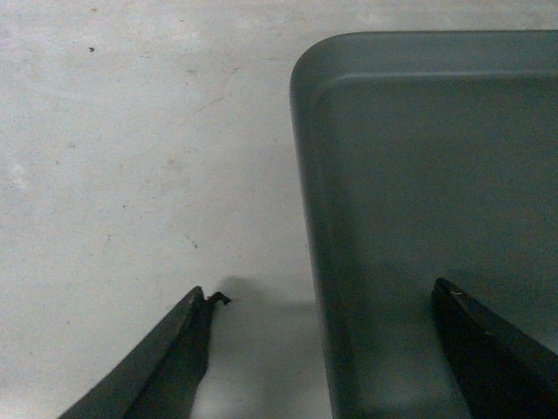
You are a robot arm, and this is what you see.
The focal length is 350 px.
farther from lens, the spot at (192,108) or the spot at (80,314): The spot at (192,108)
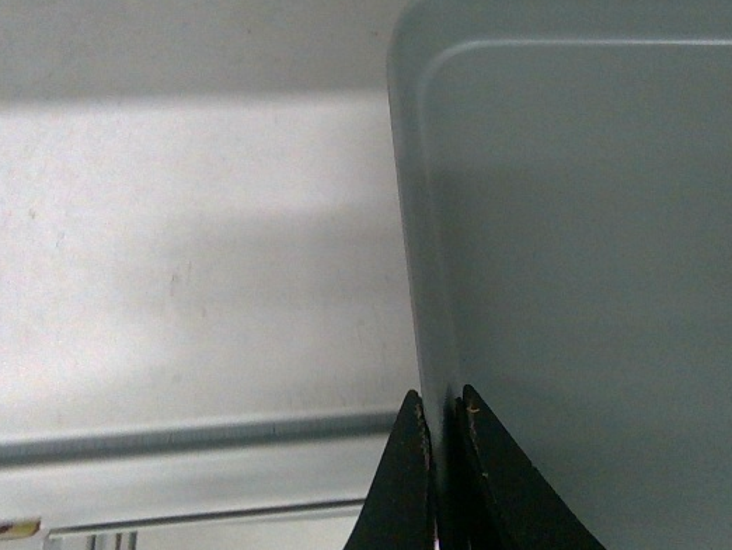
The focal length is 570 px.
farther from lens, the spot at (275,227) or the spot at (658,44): The spot at (275,227)
